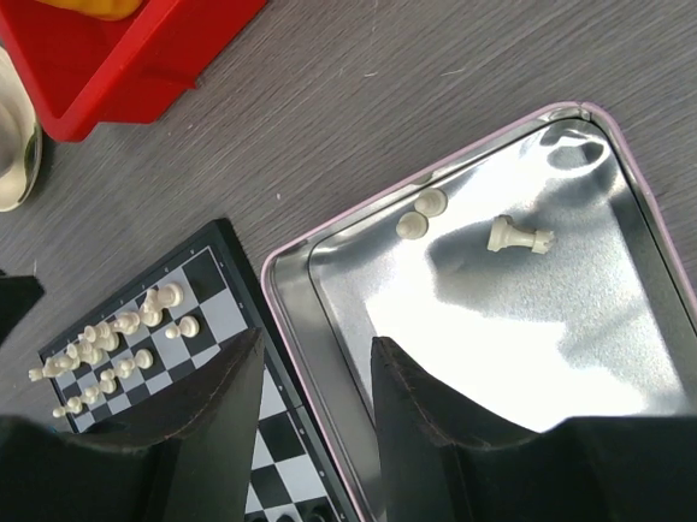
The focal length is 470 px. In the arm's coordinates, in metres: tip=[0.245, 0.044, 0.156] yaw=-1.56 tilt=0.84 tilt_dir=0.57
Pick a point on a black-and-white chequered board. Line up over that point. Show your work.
Black-and-white chequered board: pixel (294, 478)
Where the gripper would land: (445, 281)
Error right in the image: about -0.096 m
Error up in the image: about -0.149 m
Image right, in the arm's axes = (cos(yaw), sin(yaw)) = (cos(-1.56), sin(-1.56)) = (0.011, -1.000)
Image up, in the arm's axes = (-sin(yaw), cos(yaw)) = (1.000, 0.011)
Move = error right * image right + error up * image up = -0.096 * (0.011, -1.000) + (-0.149) * (1.000, 0.011) = (-0.150, 0.094) m
Goal = tip + move = (0.245, 0.044) + (-0.150, 0.094) = (0.095, 0.138) m
Distance to move = sqrt((-0.150)^2 + 0.094^2) = 0.177 m
Lined up to begin with (within 0.02 m)? 0.177 >= 0.02, so no
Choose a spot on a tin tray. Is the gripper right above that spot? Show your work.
Tin tray: pixel (589, 327)
Where the gripper would land: (445, 281)
Error right in the image: about 0.074 m
Error up in the image: about -0.017 m
Image right, in the arm's axes = (cos(yaw), sin(yaw)) = (cos(-1.56), sin(-1.56)) = (0.011, -1.000)
Image up, in the arm's axes = (-sin(yaw), cos(yaw)) = (1.000, 0.011)
Move = error right * image right + error up * image up = 0.074 * (0.011, -1.000) + (-0.017) * (1.000, 0.011) = (-0.016, -0.074) m
Goal = tip + move = (0.245, 0.044) + (-0.016, -0.074) = (0.229, -0.030) m
Distance to move = sqrt((-0.016)^2 + (-0.074)^2) = 0.076 m
Lined up (within 0.02 m)? 0.076 >= 0.02, so no
